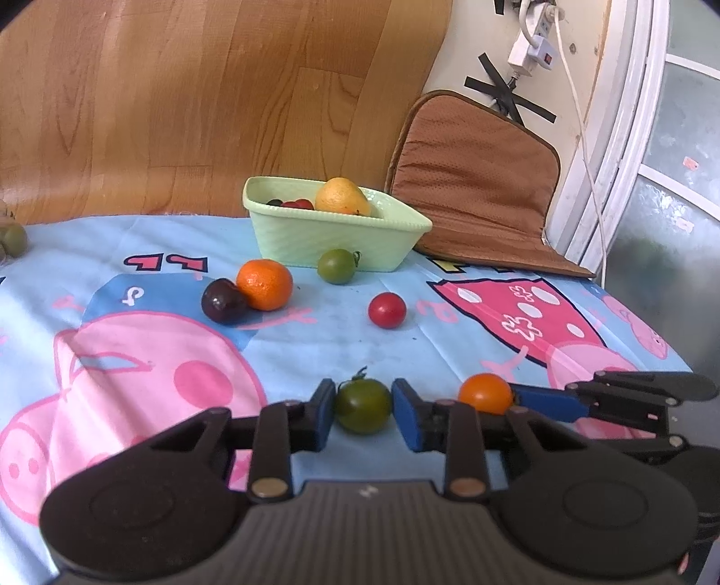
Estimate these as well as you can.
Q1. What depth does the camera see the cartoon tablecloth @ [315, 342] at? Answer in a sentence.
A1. It's about 20.2 centimetres away.

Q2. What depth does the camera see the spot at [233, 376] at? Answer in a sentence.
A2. It's about 16.2 centimetres away.

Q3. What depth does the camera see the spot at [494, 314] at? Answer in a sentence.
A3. It's about 28.4 centimetres away.

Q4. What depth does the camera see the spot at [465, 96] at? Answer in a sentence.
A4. It's about 41.5 centimetres away.

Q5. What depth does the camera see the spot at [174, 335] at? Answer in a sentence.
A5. It's about 17.3 centimetres away.

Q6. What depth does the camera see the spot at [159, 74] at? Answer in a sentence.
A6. It's about 26.1 centimetres away.

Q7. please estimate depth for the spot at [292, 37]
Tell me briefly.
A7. Around 28.9 centimetres.

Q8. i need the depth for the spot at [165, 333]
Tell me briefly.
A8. Close to 17.2 centimetres.

